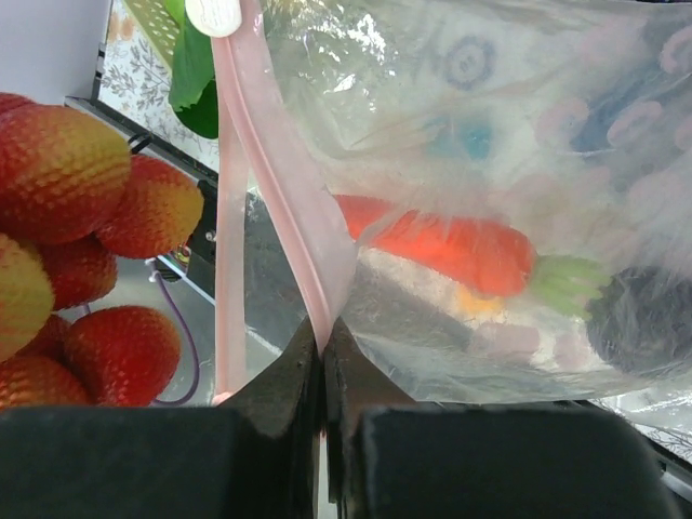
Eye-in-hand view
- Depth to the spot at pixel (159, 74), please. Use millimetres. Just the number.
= 576
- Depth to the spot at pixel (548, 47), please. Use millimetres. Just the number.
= 343
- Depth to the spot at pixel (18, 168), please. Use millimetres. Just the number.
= 102
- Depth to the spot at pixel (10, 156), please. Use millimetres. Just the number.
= 102
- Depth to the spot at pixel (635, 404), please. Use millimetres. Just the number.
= 331
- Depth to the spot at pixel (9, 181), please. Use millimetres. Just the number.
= 102
